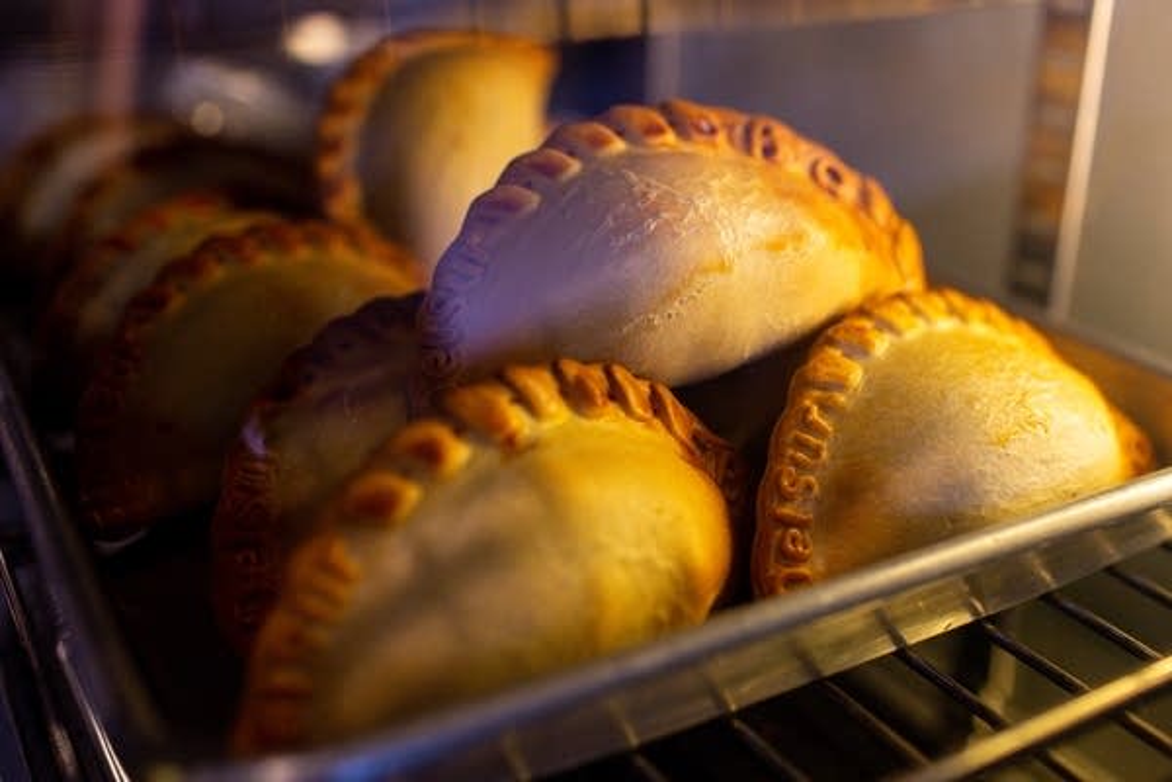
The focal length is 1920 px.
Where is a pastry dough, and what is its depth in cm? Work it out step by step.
Pixel: (495, 552)
Endpoints: (245, 693), (710, 434)
Apparent span = √((710 − 245)² + (693 − 434)²) = 532 px
Actual span ≈ 12.0 cm
Distance = focal length × actual span / apparent span = 1920 × 12.0 / 532 = 43.3 cm
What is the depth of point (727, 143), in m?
0.54
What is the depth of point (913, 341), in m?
0.52
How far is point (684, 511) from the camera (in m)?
0.47
